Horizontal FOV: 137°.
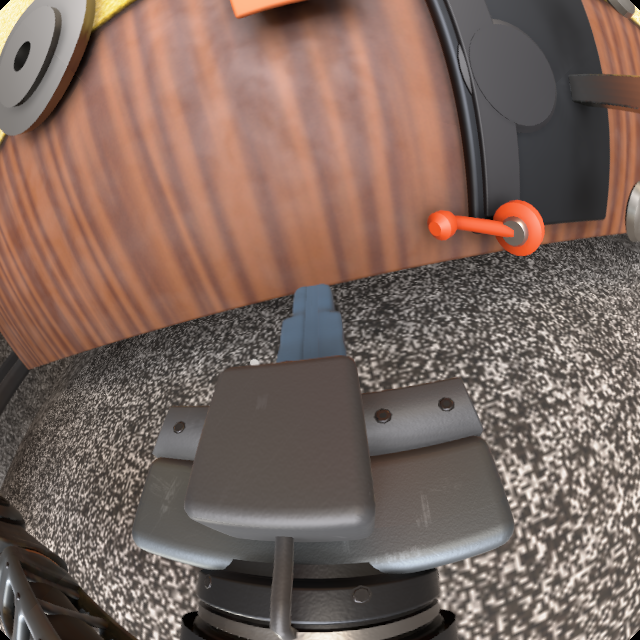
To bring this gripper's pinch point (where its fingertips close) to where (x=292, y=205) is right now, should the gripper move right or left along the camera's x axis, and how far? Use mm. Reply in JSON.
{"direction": "left", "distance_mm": 21}

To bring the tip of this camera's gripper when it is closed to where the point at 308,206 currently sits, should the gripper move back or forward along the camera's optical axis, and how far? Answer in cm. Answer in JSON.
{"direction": "forward", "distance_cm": 5.3}

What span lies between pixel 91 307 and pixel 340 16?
16.43 inches

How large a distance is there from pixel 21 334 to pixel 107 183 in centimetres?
44.5

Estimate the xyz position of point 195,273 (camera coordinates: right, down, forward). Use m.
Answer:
(-0.124, -0.046, 0.246)

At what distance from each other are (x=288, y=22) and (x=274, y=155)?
121mm

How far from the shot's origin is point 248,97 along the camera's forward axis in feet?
0.502

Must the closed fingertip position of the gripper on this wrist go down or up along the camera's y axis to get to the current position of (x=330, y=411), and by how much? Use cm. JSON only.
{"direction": "down", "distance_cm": 2.5}

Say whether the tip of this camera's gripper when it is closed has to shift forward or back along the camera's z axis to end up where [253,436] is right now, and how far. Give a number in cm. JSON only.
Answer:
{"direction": "back", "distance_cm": 11.5}

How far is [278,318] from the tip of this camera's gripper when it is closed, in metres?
0.370

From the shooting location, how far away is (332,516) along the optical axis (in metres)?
0.030

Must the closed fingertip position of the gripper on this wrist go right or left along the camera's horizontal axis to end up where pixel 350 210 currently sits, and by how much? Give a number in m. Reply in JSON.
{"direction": "right", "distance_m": 0.028}

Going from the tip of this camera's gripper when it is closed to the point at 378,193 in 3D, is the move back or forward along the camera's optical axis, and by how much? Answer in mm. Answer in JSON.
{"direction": "forward", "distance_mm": 46}

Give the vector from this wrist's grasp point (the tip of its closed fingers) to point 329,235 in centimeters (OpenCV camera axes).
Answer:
(1.0, -6.5, 6.9)

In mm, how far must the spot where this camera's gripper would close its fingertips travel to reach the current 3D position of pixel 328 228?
96

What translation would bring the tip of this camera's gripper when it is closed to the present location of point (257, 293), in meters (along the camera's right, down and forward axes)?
(-0.060, -0.018, 0.103)

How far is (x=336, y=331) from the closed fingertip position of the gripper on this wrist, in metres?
0.048

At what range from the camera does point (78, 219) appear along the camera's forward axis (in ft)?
0.645

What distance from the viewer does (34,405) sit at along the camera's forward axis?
68.8 cm

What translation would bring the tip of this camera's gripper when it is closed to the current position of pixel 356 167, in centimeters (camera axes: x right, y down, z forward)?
(3.2, -11.4, 3.3)
